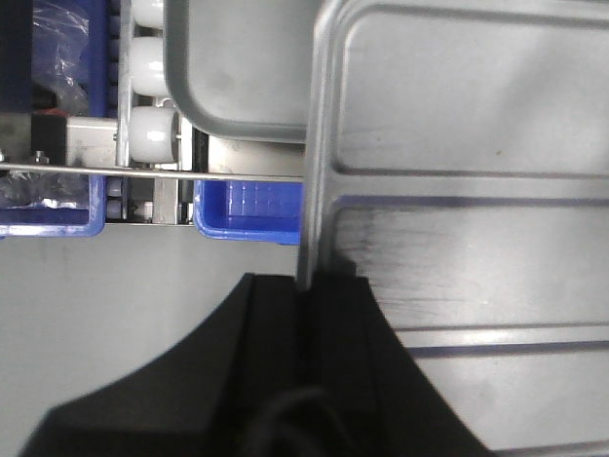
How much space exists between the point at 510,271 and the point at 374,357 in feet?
0.257

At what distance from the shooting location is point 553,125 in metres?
0.138

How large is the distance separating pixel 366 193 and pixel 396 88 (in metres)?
0.029

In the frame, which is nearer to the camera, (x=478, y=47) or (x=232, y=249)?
(x=478, y=47)

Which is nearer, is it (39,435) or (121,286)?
(39,435)

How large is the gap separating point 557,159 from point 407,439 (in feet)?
0.352

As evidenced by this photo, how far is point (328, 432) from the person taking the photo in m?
0.070

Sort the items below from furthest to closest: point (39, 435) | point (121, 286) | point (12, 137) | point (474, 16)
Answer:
point (121, 286) > point (12, 137) > point (474, 16) > point (39, 435)

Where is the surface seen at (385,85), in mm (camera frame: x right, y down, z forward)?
(21, -38, 125)

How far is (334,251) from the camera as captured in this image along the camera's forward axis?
13.2cm

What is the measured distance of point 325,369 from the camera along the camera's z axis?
81 mm

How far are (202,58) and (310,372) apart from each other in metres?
0.212

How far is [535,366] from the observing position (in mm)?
156

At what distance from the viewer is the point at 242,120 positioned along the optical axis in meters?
0.270

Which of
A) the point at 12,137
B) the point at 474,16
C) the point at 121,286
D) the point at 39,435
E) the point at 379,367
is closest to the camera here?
the point at 39,435

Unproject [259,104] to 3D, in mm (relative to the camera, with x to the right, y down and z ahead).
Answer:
(-26, -72, 275)

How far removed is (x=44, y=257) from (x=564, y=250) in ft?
3.445

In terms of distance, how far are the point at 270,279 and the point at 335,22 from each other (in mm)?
65

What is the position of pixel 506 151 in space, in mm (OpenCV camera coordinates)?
(57, -22, 136)

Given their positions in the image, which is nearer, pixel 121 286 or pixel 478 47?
pixel 478 47

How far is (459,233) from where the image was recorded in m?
0.140

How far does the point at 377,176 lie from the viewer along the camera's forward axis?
5.13 inches

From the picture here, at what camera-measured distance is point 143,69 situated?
0.274 m
